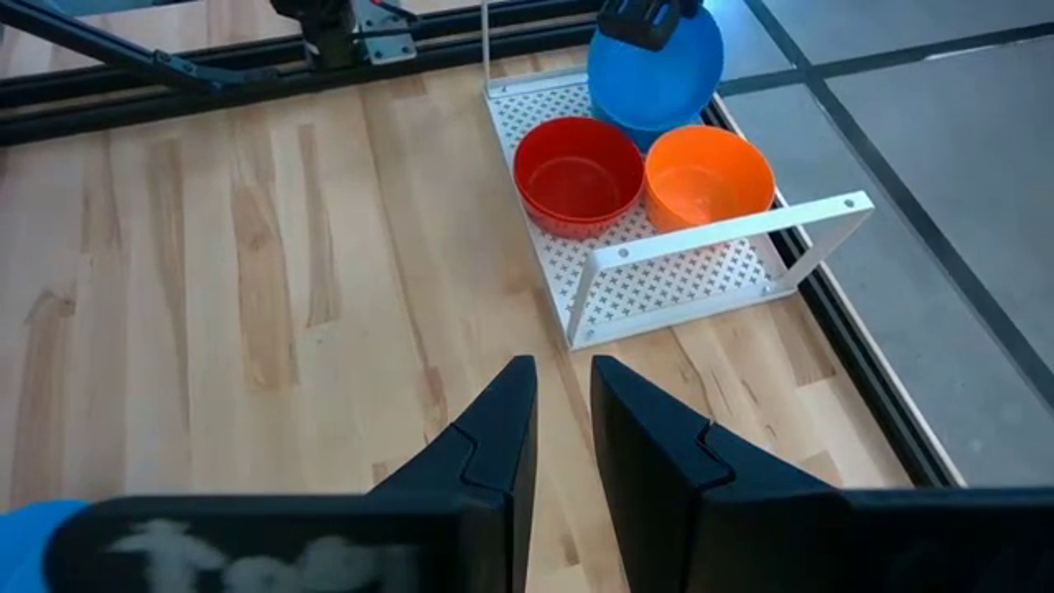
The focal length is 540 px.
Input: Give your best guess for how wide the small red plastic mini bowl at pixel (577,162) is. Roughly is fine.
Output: 12 cm.
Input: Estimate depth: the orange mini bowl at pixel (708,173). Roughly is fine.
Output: 53 cm.
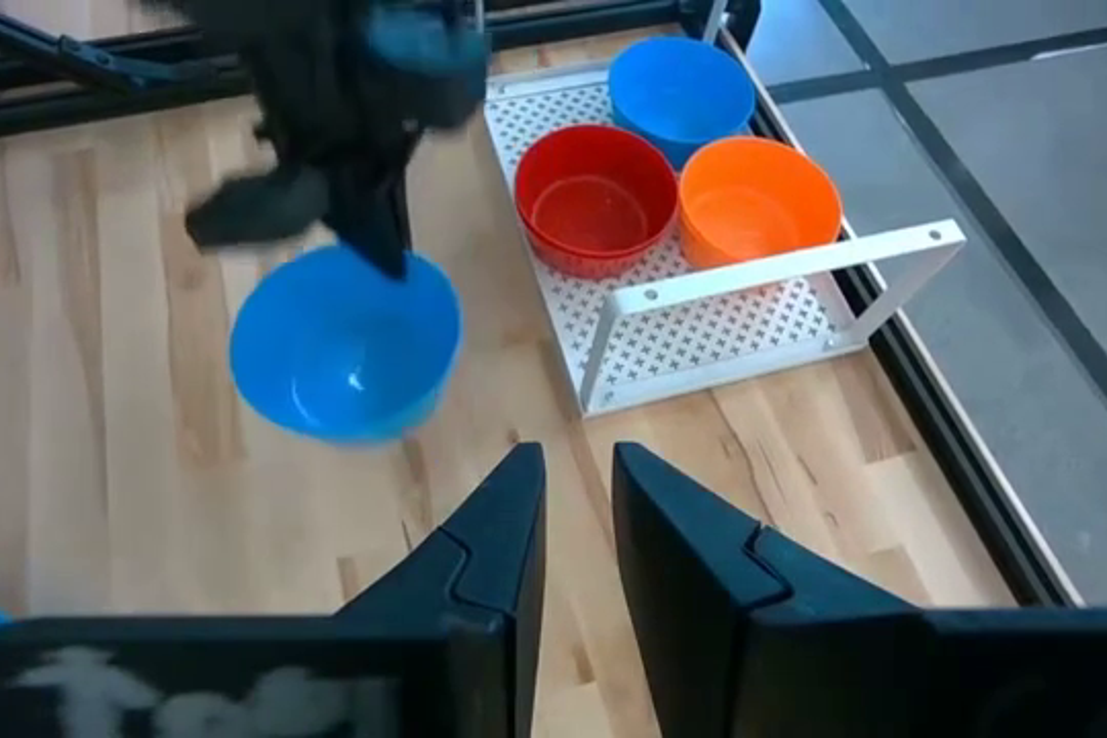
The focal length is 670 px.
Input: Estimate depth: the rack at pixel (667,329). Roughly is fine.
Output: 49 cm.
